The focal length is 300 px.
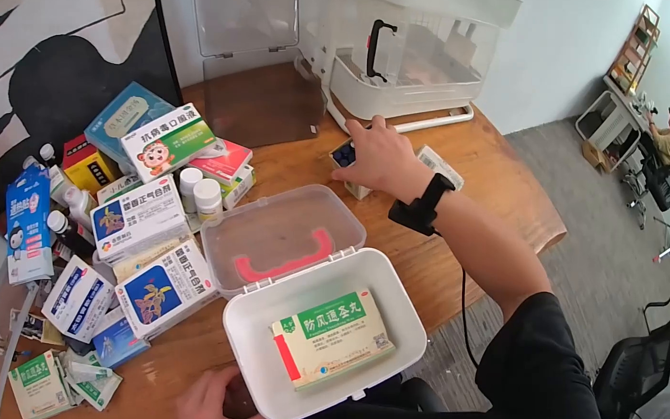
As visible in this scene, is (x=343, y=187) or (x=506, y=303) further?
(x=343, y=187)

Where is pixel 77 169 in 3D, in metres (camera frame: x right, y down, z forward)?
(-0.455, -0.083, 0.374)

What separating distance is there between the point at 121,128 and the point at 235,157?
0.217 metres

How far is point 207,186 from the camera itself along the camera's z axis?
0.412m

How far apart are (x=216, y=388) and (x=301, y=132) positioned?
491 millimetres

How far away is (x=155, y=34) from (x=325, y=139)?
416 millimetres

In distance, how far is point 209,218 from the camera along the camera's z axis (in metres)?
0.422

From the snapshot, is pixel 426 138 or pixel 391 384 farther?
pixel 426 138

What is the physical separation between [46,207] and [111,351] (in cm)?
25.2

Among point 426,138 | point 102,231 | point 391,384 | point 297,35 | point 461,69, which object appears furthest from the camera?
point 461,69

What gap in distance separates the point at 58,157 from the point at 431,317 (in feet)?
2.556

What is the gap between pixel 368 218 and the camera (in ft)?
1.733

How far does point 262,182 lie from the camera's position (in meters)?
0.520

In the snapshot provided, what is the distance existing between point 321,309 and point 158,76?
551 mm

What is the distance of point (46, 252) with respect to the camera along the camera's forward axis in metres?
0.273

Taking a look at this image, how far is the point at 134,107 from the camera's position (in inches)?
16.30

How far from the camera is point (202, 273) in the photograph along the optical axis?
14.51 inches

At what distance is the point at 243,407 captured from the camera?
0.314 meters

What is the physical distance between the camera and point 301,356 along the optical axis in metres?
0.346

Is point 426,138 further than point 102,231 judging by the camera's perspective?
Yes

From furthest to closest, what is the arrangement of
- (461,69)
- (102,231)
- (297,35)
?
(461,69), (297,35), (102,231)

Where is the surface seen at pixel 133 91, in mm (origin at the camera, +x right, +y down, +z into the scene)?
(-359, -226, 414)

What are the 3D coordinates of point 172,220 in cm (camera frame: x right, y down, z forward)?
(-22.9, 1.3, 37.1)
